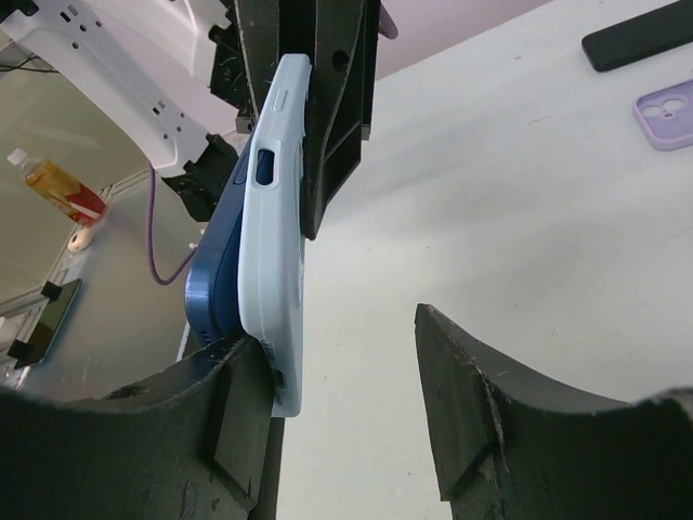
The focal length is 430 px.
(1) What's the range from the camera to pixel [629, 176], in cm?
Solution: 39.1 centimeters
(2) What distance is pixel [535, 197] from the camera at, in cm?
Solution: 42.6 centimeters
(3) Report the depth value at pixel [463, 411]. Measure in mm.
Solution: 84 millimeters
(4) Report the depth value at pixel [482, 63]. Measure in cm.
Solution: 60.0 centimeters
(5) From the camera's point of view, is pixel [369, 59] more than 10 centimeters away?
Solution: yes
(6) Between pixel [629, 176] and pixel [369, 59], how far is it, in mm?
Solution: 302 millimeters
